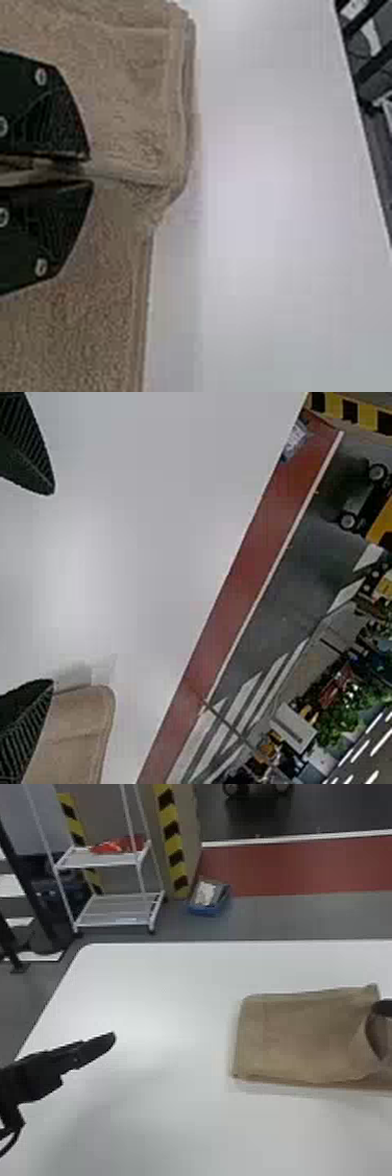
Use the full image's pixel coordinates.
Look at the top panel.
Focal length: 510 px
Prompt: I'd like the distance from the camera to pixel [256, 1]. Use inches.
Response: 20.9 in

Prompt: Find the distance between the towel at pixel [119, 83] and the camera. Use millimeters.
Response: 350 mm

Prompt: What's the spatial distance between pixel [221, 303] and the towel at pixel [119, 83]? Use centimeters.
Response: 15.9 cm

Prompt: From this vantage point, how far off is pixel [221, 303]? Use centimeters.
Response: 32.1 cm

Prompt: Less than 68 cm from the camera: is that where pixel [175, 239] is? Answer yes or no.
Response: yes

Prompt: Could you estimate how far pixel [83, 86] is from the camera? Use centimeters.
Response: 33.4 cm

